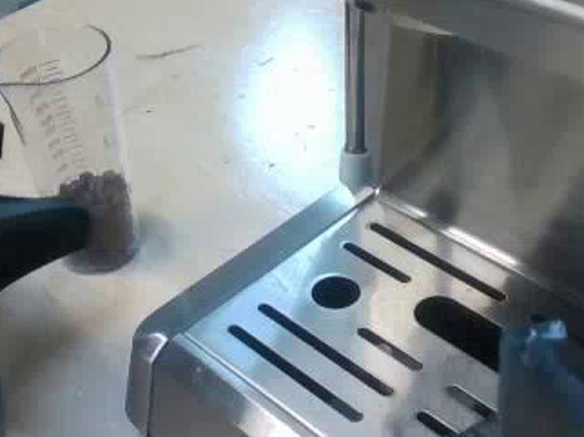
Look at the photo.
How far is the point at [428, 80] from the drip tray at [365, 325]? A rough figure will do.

about 9 centimetres

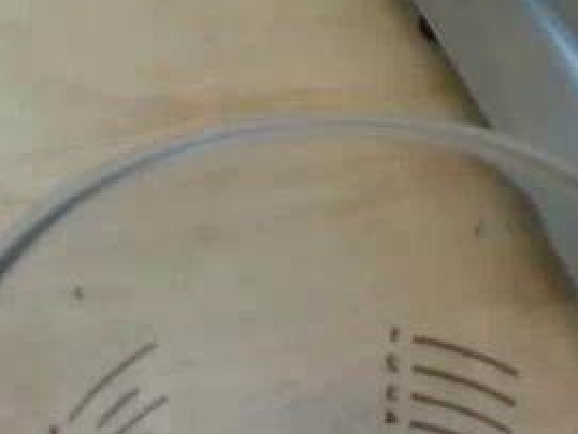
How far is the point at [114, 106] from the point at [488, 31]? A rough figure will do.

about 8 centimetres

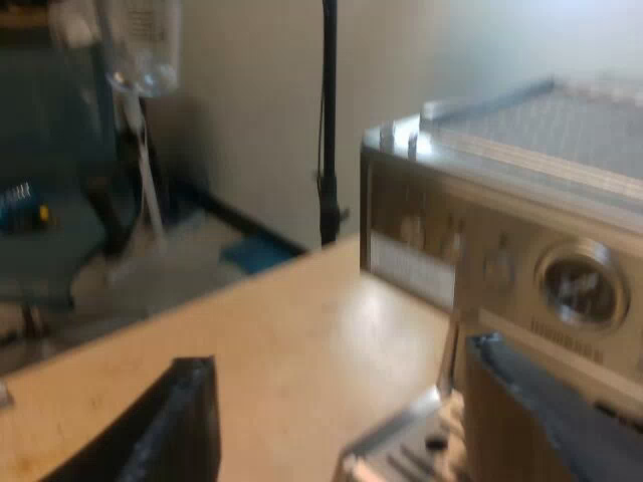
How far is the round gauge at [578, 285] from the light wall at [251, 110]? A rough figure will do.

about 195 centimetres

